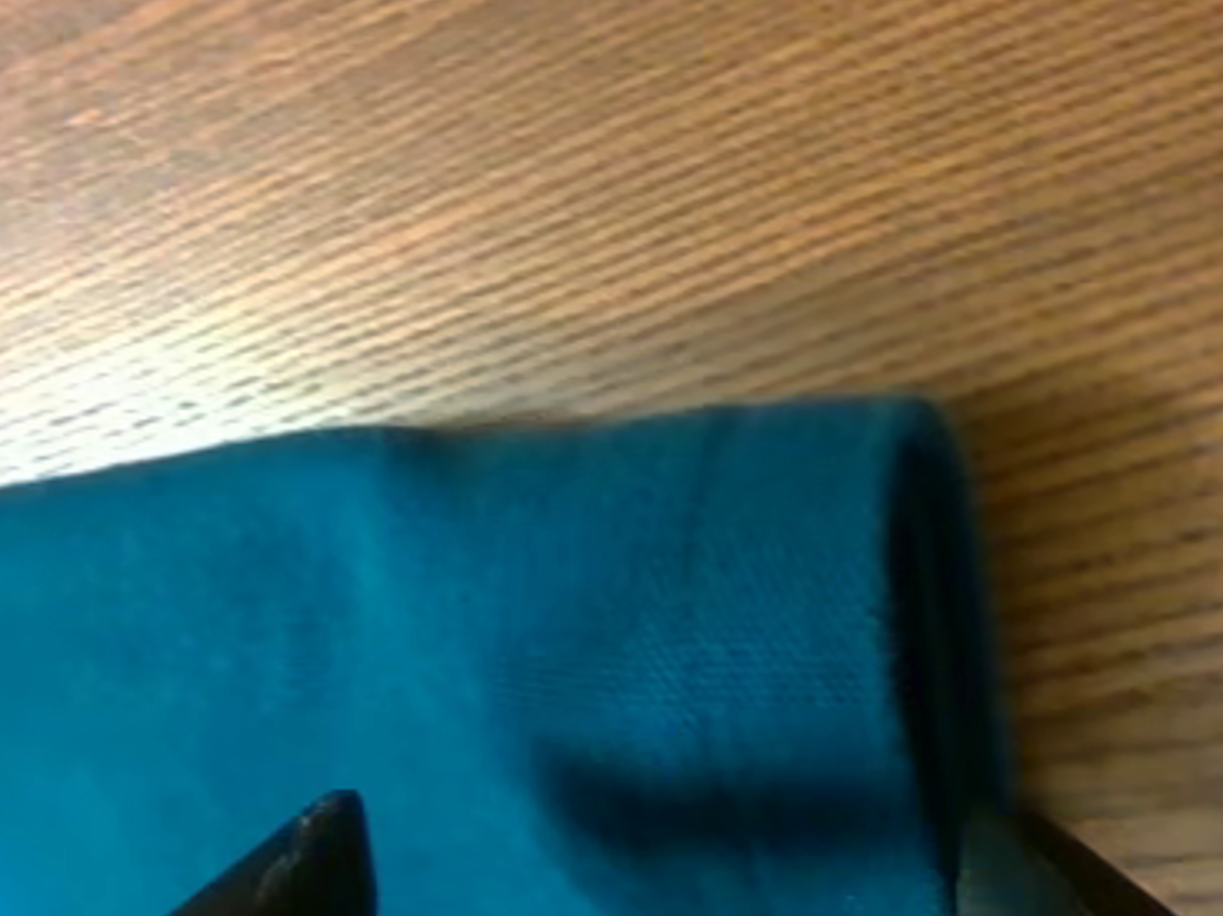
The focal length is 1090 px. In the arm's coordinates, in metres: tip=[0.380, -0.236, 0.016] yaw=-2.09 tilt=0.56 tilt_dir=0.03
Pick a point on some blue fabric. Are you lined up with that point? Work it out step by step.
Blue fabric: at (611, 637)
Going straight down, the gripper lands at: (729, 813)
Error right in the picture ≈ -0.012 m
Error up in the picture ≈ 0.017 m
Picture right, in the arm's axes = (cos(yaw), sin(yaw)) = (cos(-2.09), sin(-2.09)) = (-0.496, -0.868)
Picture up, in the arm's axes = (-sin(yaw), cos(yaw)) = (0.868, -0.496)
Move = error right × picture right + error up × picture up = -0.012 × (-0.496, -0.868) + 0.017 × (0.868, -0.496) = (0.021, 0.002) m
Goal = tip + move = (0.380, -0.236) + (0.021, 0.002) = (0.401, -0.234) m
Length of the move = √(0.021² + 0.002²) = 0.021 m
Lined up (within 0.02 m)? 0.021 ≥ 0.02, so no
